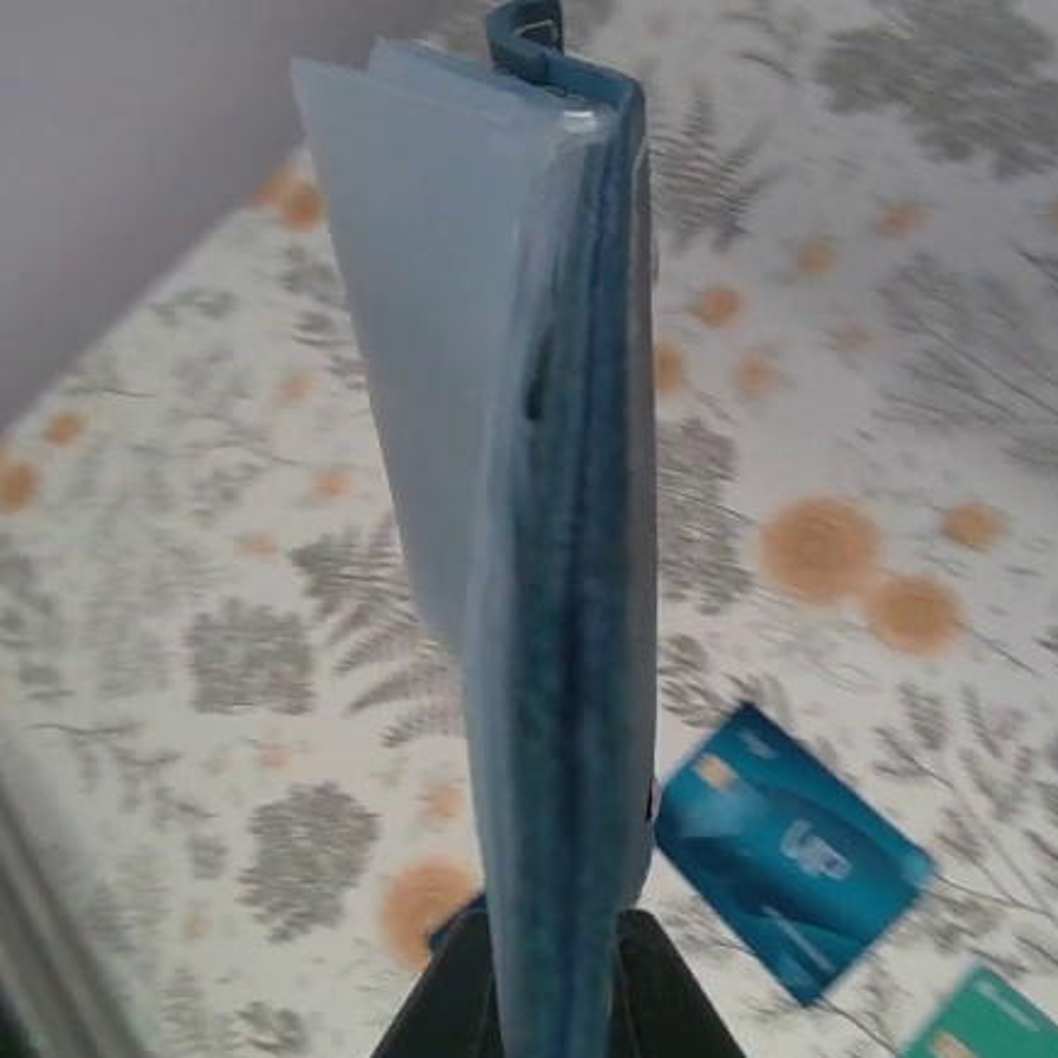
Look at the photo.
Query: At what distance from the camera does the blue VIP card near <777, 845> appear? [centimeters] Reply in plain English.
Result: Close to 35cm.
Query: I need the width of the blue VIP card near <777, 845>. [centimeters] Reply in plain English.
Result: My estimate is 8cm.
